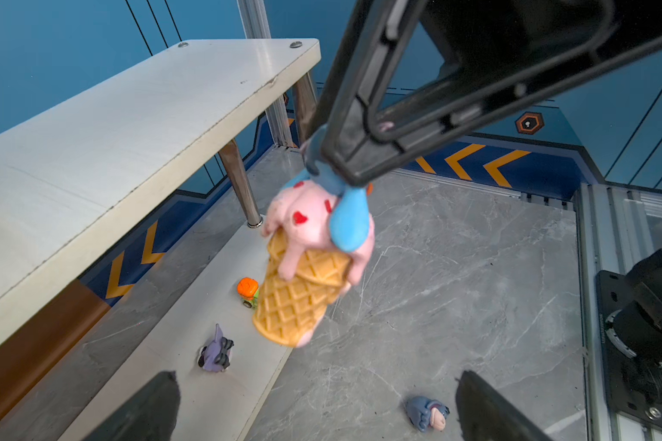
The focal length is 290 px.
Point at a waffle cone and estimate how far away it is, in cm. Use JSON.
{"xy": [294, 301], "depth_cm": 9.3}
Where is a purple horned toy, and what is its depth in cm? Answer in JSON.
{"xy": [213, 355], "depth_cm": 34.6}
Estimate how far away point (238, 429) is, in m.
0.326
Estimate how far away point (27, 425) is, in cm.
42.2
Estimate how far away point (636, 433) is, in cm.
32.9
